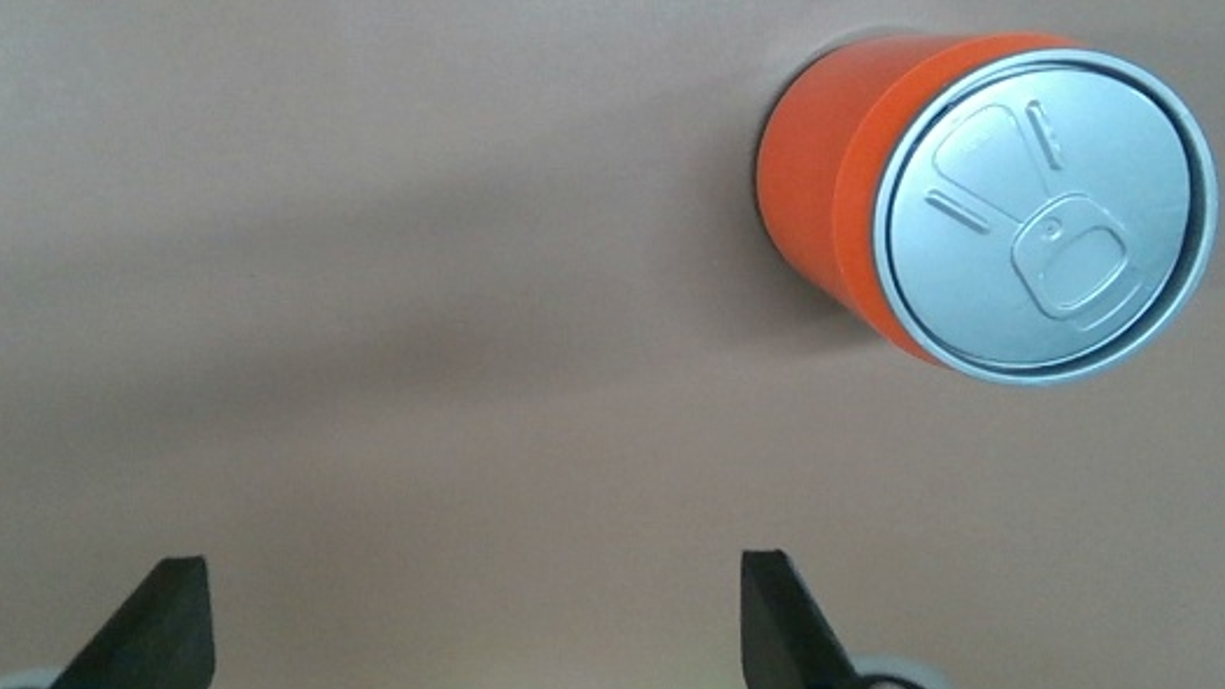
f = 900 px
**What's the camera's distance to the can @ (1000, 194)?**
Maybe 42.7 centimeters.

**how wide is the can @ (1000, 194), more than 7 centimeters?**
yes

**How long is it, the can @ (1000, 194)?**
around 24.6 centimeters

